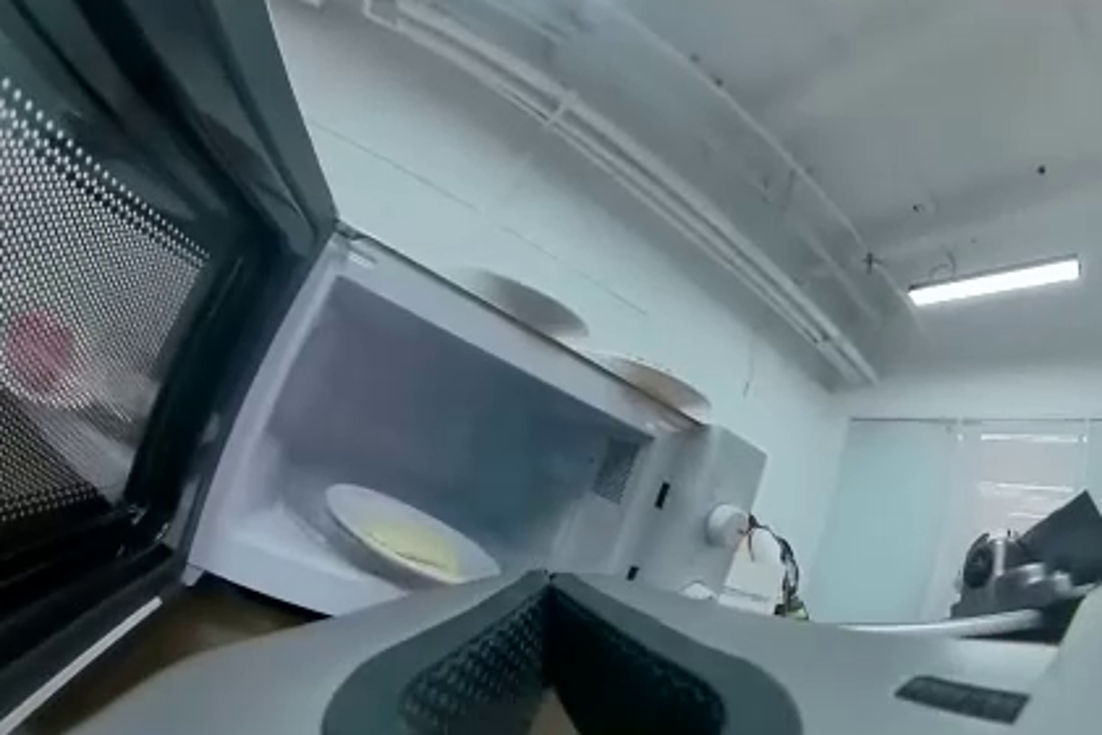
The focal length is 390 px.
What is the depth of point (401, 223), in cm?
215.2
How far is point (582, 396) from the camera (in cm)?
30.0
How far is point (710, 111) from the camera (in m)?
2.396
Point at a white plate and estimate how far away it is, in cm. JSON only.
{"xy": [530, 307], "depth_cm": 26.8}
